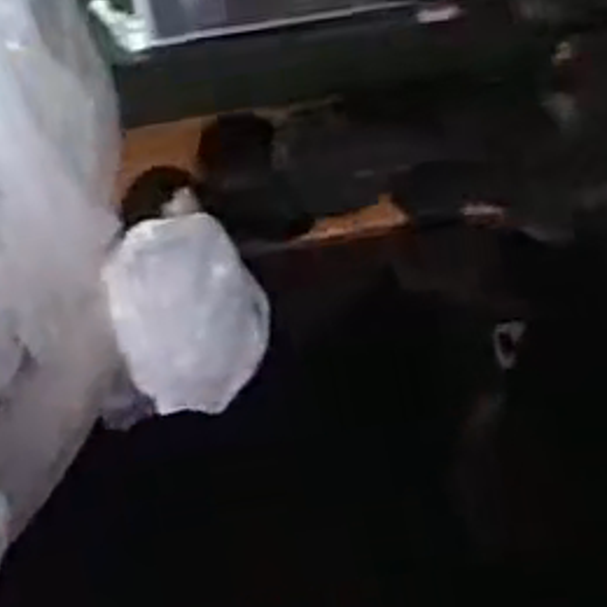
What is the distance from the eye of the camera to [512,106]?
0.489 metres

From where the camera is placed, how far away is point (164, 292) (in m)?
0.377

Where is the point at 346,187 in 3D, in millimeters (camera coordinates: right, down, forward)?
(14, -39, 474)

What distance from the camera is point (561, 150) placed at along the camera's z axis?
497 mm

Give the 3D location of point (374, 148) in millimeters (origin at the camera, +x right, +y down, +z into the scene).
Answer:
(23, -52, 475)

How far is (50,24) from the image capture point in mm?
392

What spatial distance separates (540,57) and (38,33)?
0.600 feet

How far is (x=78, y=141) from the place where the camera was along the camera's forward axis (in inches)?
15.90

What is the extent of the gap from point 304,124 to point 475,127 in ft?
0.203

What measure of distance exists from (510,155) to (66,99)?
6.55 inches

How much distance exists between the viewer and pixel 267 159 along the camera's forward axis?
1.520ft

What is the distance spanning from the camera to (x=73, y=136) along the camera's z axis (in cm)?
40.2

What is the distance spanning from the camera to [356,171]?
474 millimetres

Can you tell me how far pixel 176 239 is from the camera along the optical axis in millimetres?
373

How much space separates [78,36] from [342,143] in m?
0.109

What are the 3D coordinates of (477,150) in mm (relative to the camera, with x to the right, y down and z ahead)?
(59, -52, 488)
